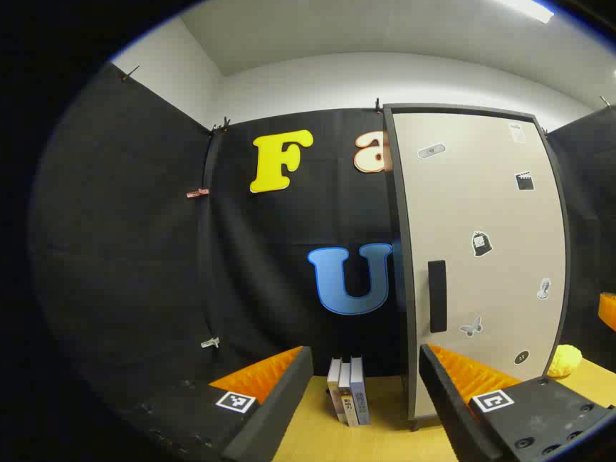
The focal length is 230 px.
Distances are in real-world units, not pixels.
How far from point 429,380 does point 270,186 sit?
3.027 ft

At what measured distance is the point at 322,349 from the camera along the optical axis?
80.6cm

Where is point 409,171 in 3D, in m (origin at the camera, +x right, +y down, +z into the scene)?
(0.177, -0.126, 0.370)

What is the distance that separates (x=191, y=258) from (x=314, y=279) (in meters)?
0.520

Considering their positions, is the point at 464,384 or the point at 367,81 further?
the point at 367,81

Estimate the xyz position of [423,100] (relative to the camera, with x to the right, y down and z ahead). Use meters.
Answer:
(0.515, -0.759, 0.849)

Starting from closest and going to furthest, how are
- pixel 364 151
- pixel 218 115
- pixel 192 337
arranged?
1. pixel 192 337
2. pixel 364 151
3. pixel 218 115

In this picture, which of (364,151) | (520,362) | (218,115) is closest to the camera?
(520,362)

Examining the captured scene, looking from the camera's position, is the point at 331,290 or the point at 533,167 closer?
the point at 533,167

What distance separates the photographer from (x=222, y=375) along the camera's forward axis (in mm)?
770

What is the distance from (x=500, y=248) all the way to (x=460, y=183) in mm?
157

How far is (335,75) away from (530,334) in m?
1.472

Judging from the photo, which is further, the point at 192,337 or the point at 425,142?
the point at 192,337

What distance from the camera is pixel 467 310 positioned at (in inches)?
12.11

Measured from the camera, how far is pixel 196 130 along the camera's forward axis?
3.007ft

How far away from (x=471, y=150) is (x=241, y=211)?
85.5 centimetres

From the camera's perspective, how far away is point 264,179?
0.942 meters

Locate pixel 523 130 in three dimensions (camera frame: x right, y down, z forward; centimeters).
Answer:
(44.4, -27.0, 27.9)

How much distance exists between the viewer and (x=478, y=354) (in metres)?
0.288

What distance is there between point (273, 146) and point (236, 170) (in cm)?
20.5

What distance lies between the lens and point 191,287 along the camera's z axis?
0.812 metres

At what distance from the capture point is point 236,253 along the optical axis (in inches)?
35.72

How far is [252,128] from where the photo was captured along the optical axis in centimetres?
100.0
